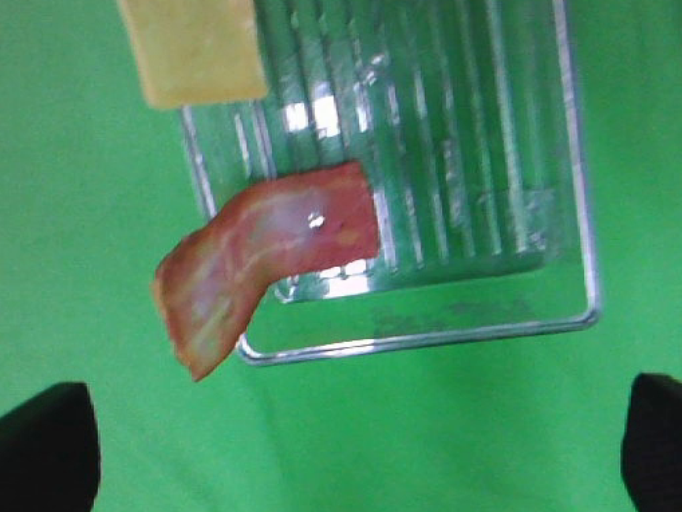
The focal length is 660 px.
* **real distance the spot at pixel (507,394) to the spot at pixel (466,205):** 8.9 cm.
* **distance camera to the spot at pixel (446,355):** 29.1 cm.
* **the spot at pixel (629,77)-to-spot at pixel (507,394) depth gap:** 3.9 cm.
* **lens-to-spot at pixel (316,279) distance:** 28.4 cm.
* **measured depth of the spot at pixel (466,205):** 27.1 cm.
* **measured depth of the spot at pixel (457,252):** 27.7 cm.
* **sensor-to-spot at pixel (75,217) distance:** 28.6 cm.
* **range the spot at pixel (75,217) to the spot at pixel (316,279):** 10.6 cm.
